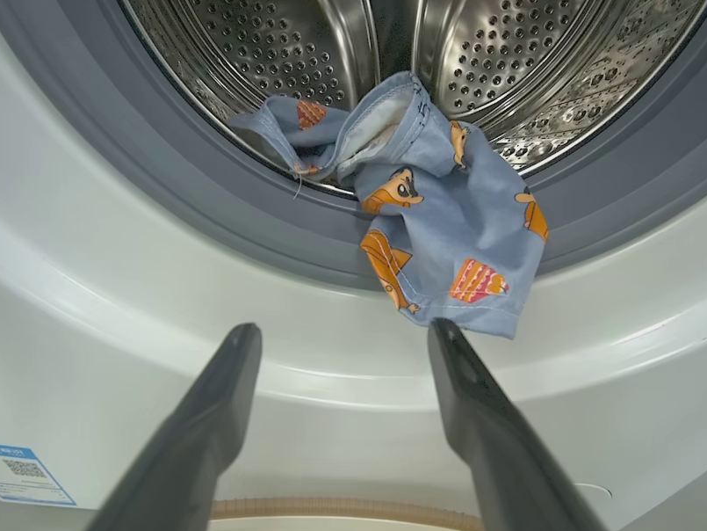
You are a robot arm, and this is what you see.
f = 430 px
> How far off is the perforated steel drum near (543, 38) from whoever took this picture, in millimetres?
approximately 458 millimetres
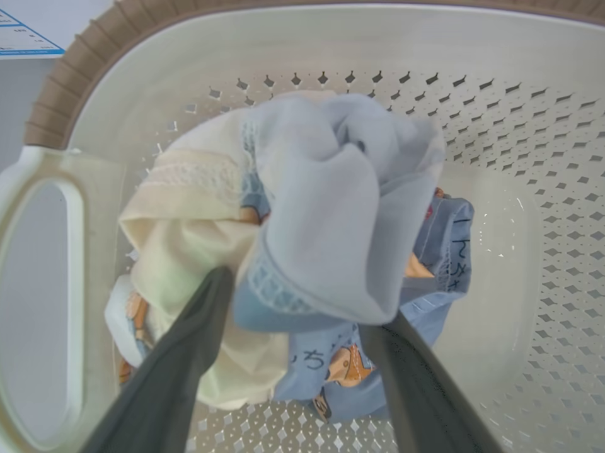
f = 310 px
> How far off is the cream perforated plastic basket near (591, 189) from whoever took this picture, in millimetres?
approximately 178 millimetres
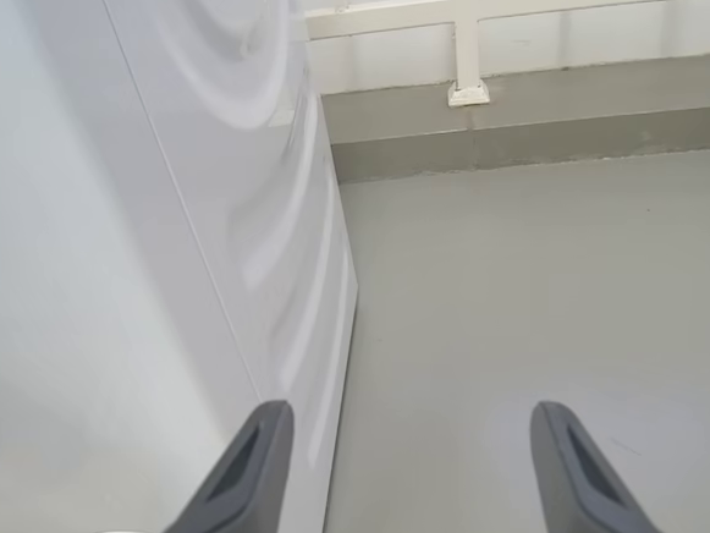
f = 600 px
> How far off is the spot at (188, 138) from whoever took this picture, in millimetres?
approximately 316 millimetres
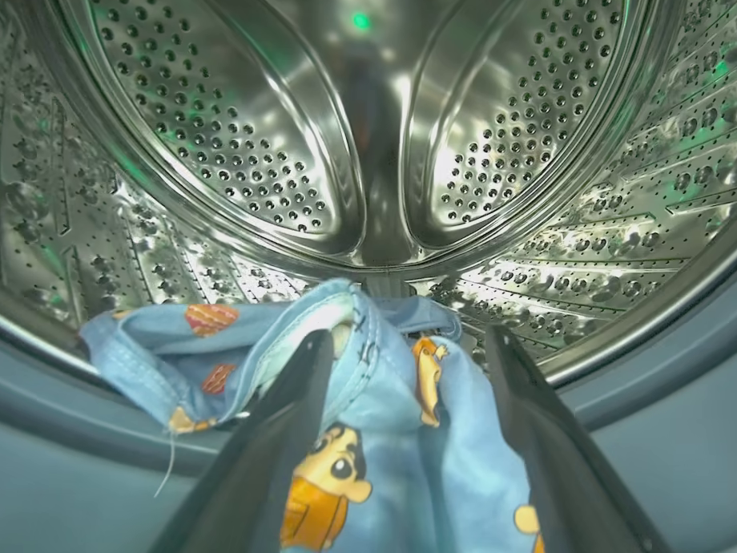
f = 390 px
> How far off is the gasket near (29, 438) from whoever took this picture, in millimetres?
approximately 131 millimetres
